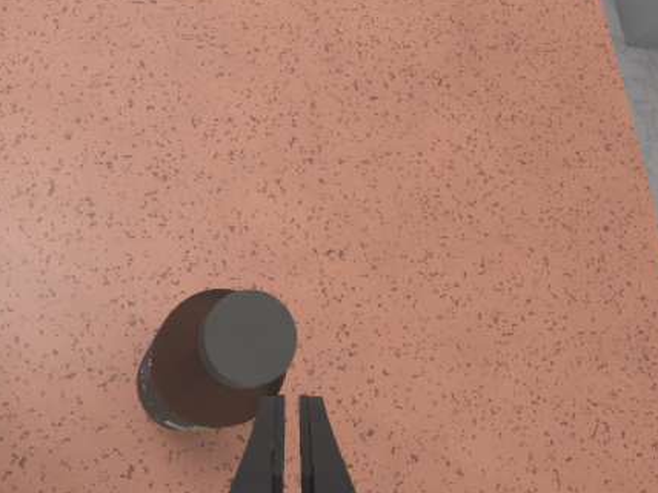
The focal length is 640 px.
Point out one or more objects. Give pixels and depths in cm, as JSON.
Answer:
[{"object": "bottle", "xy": [229, 352], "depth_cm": 19.8}]

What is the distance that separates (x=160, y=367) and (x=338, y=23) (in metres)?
0.31

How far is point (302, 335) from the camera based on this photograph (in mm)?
383

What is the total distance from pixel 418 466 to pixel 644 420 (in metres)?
0.17

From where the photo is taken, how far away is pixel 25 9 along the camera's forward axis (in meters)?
0.38

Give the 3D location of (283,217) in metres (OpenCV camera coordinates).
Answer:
(-0.029, -0.018, 0.400)

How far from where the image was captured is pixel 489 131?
0.47 metres

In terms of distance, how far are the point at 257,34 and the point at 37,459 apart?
0.29 meters

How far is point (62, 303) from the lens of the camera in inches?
13.47

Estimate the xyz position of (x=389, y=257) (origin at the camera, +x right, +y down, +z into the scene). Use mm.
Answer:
(39, 7, 417)

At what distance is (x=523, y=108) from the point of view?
0.49 metres

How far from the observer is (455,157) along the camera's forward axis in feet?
1.50

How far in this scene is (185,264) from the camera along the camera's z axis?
37.1 cm

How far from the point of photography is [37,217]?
35.0 cm
